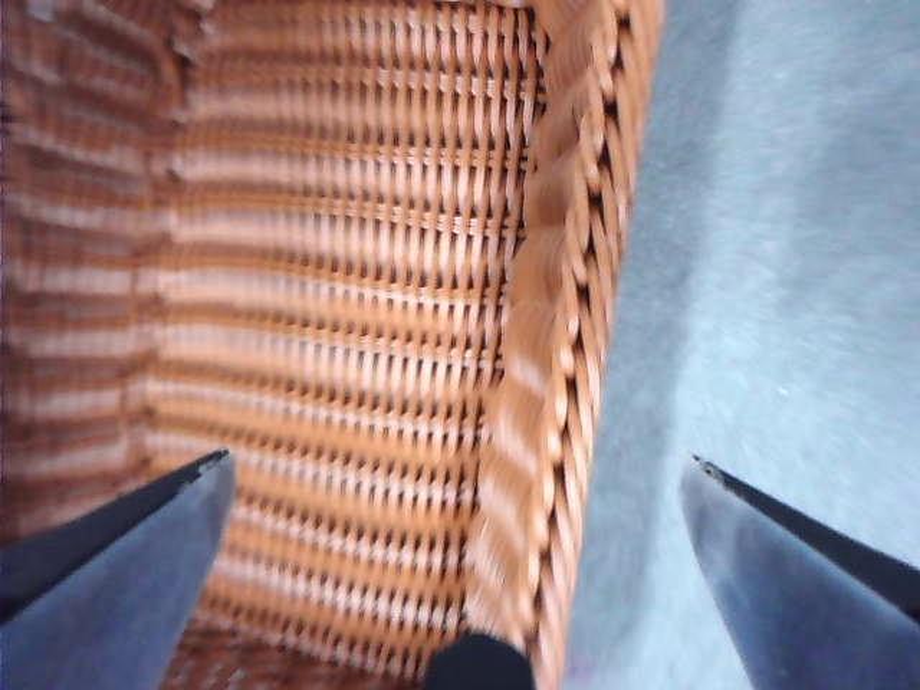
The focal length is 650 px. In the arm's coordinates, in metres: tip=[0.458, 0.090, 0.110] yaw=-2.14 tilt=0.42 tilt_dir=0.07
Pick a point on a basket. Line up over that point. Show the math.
Basket: pixel (314, 237)
Spot straight below the gripper: (512, 432)
Error right in the image ≈ -0.076 m
Error up in the image ≈ 0.058 m
Image right, in the arm's axes = (cos(yaw), sin(yaw)) = (cos(-2.14), sin(-2.14)) = (-0.539, -0.842)
Image up, in the arm's axes = (-sin(yaw), cos(yaw)) = (0.842, -0.539)
Move = error right × image right + error up × image up = -0.076 × (-0.539, -0.842) + 0.058 × (0.842, -0.539) = (0.090, 0.033) m
Goal = tip + move = (0.458, 0.090) + (0.090, 0.033) = (0.548, 0.123) m
Distance to move = √(0.090² + 0.033²) = 0.096 m
Lined up before moving (within 0.02 m)? 0.096 ≥ 0.02, so no
